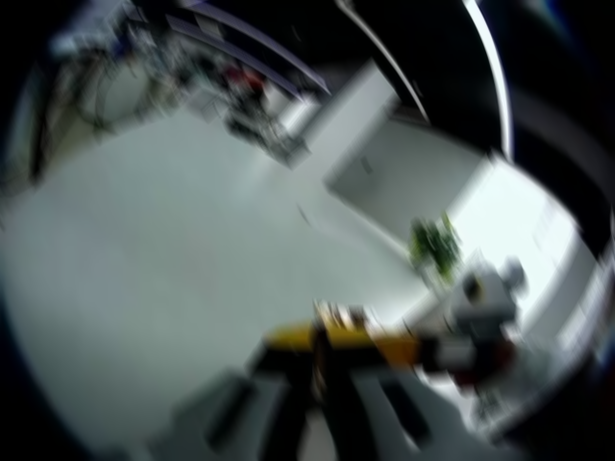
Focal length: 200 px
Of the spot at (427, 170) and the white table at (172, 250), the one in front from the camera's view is the white table at (172, 250).
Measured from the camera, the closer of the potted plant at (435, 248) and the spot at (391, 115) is the potted plant at (435, 248).
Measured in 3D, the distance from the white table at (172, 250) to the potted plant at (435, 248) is 44.3 in.
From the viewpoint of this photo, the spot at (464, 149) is 87.5 in away.
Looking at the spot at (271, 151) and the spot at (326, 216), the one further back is the spot at (271, 151).
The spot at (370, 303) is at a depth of 12.6 in.
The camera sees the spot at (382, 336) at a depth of 5.2 in.
